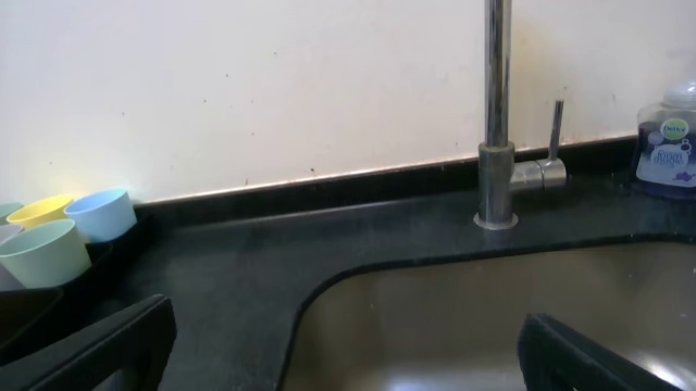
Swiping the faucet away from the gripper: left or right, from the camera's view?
Right.
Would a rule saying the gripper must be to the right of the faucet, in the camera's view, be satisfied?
No.
